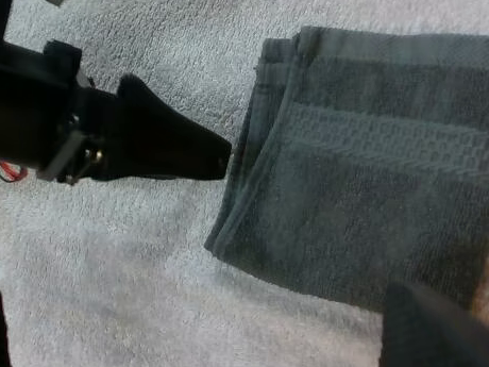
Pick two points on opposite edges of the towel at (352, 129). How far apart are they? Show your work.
Real size ≈ 16.8 cm
Endpoints: (344, 302), (358, 31)
Apparent size = √((358 - 344)² + (302 - 31)²) = 271 px
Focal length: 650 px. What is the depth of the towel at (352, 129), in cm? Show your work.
Depth = focal length · real size / apparent size = 650 · 16.8 / 271 = 40.3 cm
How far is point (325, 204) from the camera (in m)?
0.387
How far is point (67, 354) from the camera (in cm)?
45.0
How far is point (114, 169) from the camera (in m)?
0.325
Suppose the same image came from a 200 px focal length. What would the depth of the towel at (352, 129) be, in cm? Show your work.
Depth = focal length · real size / apparent size = 200 · 16.8 / 271 = 12.4 cm
